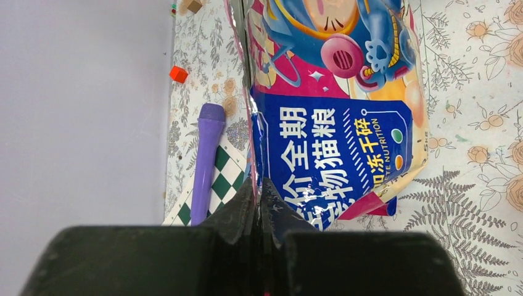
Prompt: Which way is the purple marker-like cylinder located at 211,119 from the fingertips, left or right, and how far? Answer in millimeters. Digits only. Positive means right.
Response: -88

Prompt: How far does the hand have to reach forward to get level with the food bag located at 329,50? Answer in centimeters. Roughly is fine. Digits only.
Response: 9

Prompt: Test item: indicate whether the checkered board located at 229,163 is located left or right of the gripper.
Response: left

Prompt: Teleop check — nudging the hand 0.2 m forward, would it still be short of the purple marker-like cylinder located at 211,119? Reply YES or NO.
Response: YES

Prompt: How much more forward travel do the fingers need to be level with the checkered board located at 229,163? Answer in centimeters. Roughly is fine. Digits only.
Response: 21

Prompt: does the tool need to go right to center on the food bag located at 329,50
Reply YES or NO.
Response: YES

